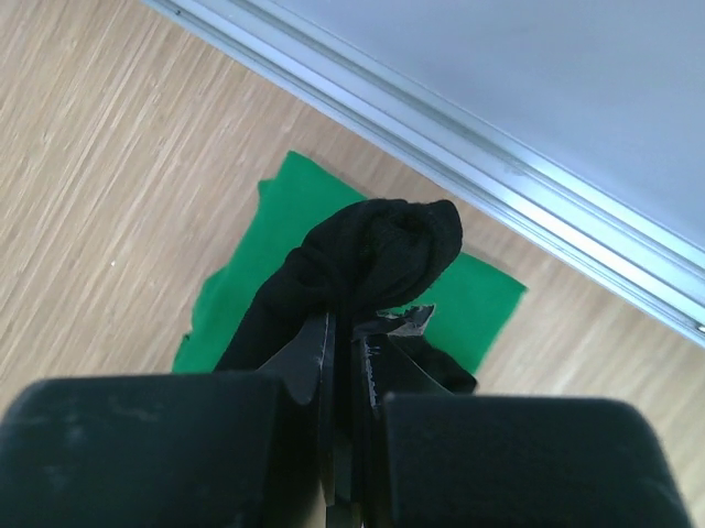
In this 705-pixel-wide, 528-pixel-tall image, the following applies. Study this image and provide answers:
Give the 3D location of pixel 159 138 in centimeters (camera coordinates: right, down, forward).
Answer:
(-15.0, -9.7, 33.0)

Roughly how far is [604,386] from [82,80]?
44.6 centimetres

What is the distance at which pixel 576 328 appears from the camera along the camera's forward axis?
278 mm

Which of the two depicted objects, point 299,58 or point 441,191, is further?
point 299,58

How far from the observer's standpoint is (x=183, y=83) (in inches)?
12.83

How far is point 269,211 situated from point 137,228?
0.427 feet

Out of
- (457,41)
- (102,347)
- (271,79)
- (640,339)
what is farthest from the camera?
(102,347)

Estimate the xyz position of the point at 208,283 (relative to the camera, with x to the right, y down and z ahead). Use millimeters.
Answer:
(-101, 14, 300)

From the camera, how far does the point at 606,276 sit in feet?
0.937

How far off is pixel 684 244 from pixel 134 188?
0.407m

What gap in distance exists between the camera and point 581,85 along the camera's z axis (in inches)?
8.55

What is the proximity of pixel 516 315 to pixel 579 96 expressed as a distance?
13.7 centimetres

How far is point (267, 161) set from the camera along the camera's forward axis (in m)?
0.314

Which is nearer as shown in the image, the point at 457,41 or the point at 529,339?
the point at 457,41

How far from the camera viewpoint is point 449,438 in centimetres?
3.6

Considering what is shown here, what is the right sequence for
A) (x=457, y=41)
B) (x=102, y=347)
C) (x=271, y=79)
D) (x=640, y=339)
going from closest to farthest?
(x=457, y=41) → (x=640, y=339) → (x=271, y=79) → (x=102, y=347)

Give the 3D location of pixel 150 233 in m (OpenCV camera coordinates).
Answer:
(-0.157, -0.023, 0.331)

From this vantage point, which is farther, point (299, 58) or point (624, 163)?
point (299, 58)

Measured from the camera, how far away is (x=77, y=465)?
34 mm

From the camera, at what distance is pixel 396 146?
30.7 cm

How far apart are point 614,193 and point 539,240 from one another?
0.075 m

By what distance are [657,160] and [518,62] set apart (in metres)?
0.097

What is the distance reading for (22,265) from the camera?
352 mm
